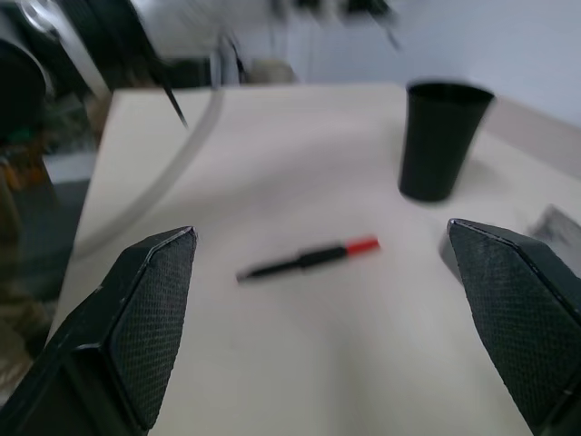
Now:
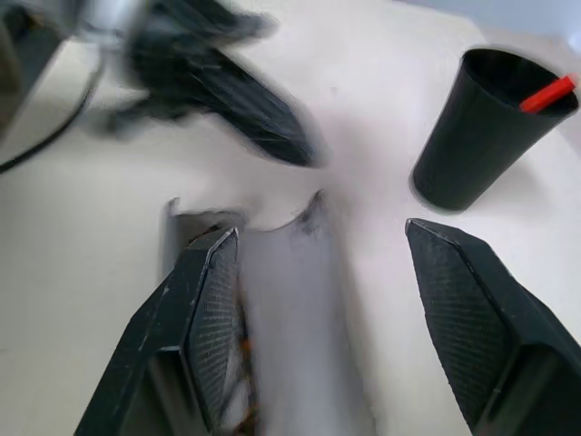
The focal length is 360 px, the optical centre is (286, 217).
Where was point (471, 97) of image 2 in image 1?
[423, 109]
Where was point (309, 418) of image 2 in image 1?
[393, 362]
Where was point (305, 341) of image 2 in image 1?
[367, 312]
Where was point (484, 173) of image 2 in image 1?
[452, 164]
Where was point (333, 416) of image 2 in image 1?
[411, 355]
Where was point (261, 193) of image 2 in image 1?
[290, 223]
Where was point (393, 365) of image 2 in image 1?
[442, 310]
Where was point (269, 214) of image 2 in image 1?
[301, 236]
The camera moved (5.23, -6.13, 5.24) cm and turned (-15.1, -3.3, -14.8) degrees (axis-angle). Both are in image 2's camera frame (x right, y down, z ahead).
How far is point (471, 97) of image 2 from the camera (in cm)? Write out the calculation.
Same point in image 1: (423, 109)
Lens distortion: small
With the camera's turn undone = (423, 109) rotated by (15.1, 3.3, 14.8) degrees = (504, 40)
Parallax in y = 40 − 97 = -57 px
Pixels from centre = 40 − 217 = -177 px
Depth = (focal length × move down − pixels from centre × move ahead) ÷ parallax = (360 × (-6.13) − (-177) × 5.24) ÷ (-57) = (-2206.8 − (-927.48)) ÷ (-57) = -1279.32 ÷ (-57) = 22.4 cm
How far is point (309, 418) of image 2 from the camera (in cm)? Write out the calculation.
Same point in image 1: (393, 362)
Lens distortion: small
With the camera's turn undone = (393, 362) rotated by (15.1, 3.3, 14.8) degrees = (380, 286)
Parallax in y = 286 − 418 = -132 px
Pixels from centre = 286 − 217 = 69 px
Depth = (focal length × move down − pixels from centre × move ahead) ÷ parallax = (360 × (-6.13) − 69 × 5.24) ÷ (-132) = (-2206.8 − 361.56) ÷ (-132) = -2568.36 ÷ (-132) = 19.5 cm
